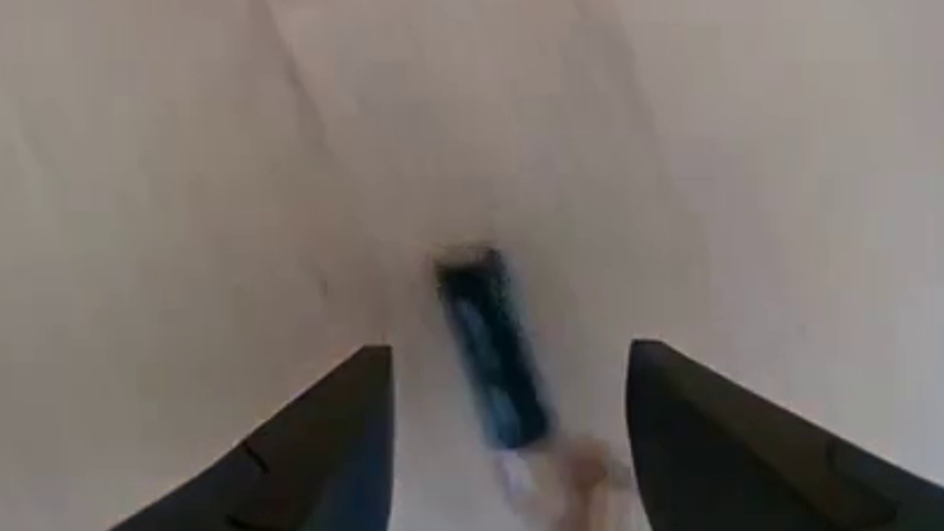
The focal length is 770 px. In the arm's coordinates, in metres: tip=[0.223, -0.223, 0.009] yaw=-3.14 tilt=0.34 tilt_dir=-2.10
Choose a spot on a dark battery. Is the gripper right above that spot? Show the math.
Dark battery: pixel (489, 340)
Going straight down, the gripper lands at: (494, 370)
Offset right in the picture ≈ -0.001 m
Offset up in the picture ≈ 0.005 m
Picture right, in the arm's axes = (cos(yaw), sin(yaw)) = (cos(-3.14), sin(-3.14)) = (-1.000, -0.002)
Picture up, in the arm's axes = (-sin(yaw), cos(yaw)) = (0.002, -1.000)
Move = offset right × picture right + offset up × picture up = -0.001 × (-1.000, -0.002) + 0.005 × (0.002, -1.000) = (0.001, -0.005) m
New position = tip + move = (0.223, -0.223) + (0.001, -0.005) = (0.224, -0.228) m
Distance to move = √(0.001² + (-0.005)²) = 0.005 m
Lined up (within 0.02 m)? 0.005 < 0.02, so yes
